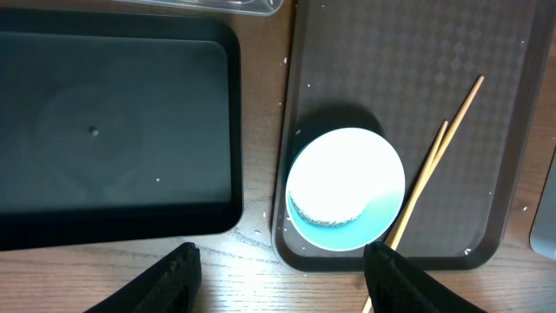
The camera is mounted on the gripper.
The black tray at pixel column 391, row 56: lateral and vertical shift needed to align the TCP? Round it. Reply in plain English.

Shift it 0.12m to the right and 0.04m up.

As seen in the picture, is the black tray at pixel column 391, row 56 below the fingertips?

No.

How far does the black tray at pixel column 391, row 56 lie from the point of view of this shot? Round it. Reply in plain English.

Looks like 0.30m.

